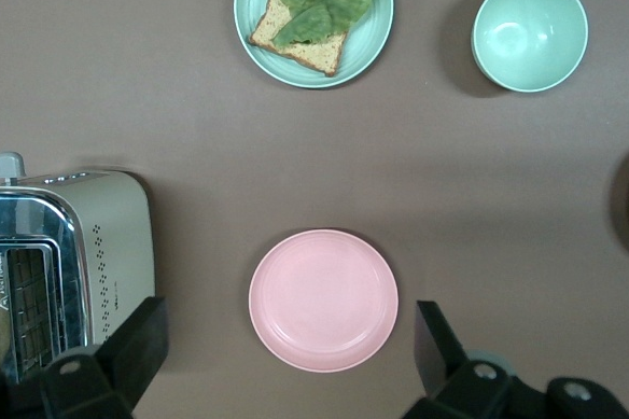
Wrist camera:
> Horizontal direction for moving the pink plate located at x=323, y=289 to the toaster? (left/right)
left
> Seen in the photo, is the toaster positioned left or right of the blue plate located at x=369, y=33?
left
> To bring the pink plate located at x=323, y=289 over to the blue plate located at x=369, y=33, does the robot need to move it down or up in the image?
up
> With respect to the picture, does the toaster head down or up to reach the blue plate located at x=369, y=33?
up
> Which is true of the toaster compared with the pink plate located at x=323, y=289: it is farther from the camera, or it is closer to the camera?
closer
